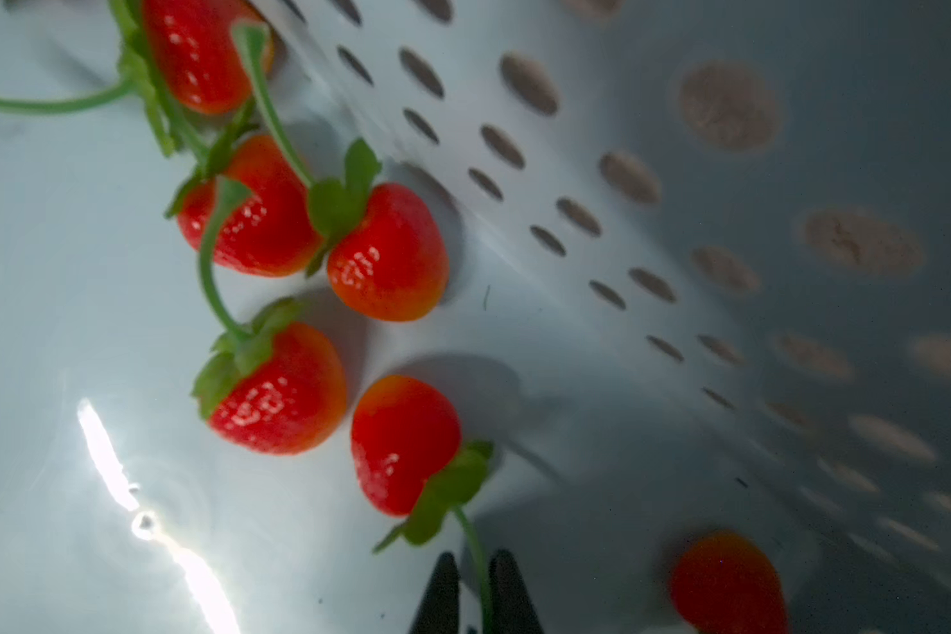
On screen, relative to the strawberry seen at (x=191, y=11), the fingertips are lower.
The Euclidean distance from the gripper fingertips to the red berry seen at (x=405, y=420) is 3.9 centimeters.
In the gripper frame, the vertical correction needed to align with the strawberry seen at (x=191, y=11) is 10.2 centimeters up.
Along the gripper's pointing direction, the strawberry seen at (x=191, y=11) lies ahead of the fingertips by 3.1 centimeters.
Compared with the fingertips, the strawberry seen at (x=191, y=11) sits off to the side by 5.3 centimeters left.
